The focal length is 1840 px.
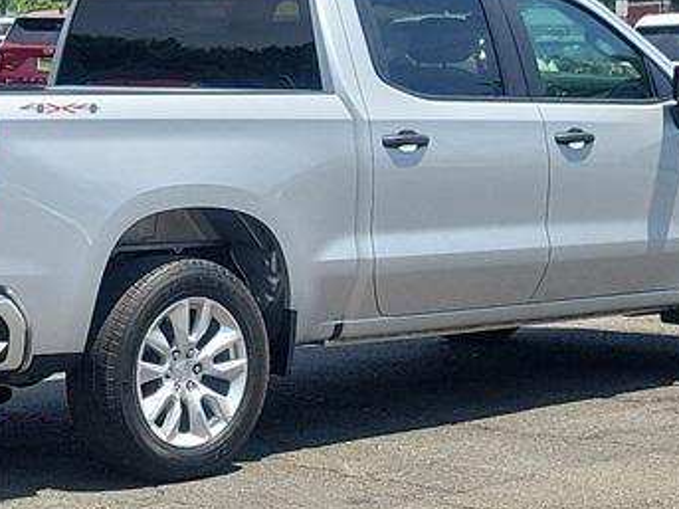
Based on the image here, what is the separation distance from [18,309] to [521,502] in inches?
73.9

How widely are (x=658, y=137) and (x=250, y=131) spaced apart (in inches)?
93.2

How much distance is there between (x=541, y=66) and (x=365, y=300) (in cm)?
150

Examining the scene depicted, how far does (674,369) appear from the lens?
942cm

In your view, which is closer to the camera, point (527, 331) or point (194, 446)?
point (194, 446)

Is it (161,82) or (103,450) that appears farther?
(161,82)

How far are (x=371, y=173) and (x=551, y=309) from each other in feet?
4.22

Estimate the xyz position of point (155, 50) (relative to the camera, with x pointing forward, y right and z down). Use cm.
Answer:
(797, -80, -89)

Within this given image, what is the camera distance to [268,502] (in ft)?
21.4

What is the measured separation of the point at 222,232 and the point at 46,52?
753 inches

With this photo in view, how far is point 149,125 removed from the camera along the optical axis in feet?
21.8

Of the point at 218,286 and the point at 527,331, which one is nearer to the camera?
the point at 218,286

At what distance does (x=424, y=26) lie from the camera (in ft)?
25.6

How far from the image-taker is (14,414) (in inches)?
318

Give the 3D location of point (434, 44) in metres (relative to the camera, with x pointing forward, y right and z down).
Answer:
(7.80, 0.40, -0.89)

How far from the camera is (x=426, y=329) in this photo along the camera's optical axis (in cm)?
769

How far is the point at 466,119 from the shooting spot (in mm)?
7698

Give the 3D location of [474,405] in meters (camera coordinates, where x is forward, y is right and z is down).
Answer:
(8.42, 0.61, 0.68)

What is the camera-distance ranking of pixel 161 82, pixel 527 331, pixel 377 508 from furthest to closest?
pixel 527 331 → pixel 161 82 → pixel 377 508

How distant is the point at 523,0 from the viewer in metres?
8.17

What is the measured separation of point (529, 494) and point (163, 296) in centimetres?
149

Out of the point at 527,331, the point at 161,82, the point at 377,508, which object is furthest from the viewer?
the point at 527,331

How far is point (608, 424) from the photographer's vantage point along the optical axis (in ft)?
26.1
